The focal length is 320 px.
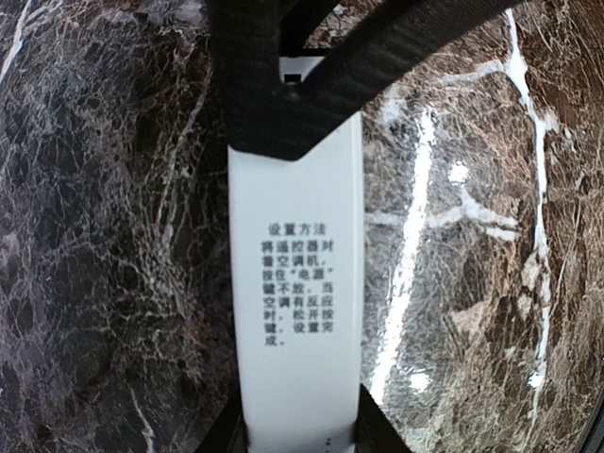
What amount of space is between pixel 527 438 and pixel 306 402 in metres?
0.14

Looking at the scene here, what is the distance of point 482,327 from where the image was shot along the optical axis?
0.10m

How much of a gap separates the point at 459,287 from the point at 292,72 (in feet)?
0.29

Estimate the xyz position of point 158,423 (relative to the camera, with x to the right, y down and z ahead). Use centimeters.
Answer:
(-5.0, 7.2, 9.7)

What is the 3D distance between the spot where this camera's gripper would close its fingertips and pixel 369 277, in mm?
45

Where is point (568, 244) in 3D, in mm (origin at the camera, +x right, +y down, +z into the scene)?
(121, 8, 107)

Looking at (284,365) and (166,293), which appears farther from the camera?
(166,293)

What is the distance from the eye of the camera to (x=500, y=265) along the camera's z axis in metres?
0.10

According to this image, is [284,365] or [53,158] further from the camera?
[53,158]

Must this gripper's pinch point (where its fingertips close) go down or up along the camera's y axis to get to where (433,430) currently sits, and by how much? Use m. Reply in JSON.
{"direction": "down", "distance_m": 0.028}

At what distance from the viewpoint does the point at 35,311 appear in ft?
0.30

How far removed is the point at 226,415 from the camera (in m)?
0.07

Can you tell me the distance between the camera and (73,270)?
0.308 ft

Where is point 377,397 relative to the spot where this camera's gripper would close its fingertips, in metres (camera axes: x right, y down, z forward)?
(0.027, 0.007, 0.010)

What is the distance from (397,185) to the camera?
10.1 cm

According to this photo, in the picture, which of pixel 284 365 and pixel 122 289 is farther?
pixel 122 289

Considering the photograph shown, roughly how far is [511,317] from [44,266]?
17.8 cm

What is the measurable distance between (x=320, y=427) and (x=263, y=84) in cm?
7.6

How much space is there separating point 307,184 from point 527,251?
10.0 cm

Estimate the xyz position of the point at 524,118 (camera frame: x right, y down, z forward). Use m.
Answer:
(0.094, -0.045, 0.104)

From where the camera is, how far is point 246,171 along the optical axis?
0.07 meters

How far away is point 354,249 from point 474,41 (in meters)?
0.11

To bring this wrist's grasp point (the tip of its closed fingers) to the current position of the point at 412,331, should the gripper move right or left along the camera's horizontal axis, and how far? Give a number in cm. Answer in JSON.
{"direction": "right", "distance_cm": 3.8}

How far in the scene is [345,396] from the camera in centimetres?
6.9

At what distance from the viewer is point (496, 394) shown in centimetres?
10.6
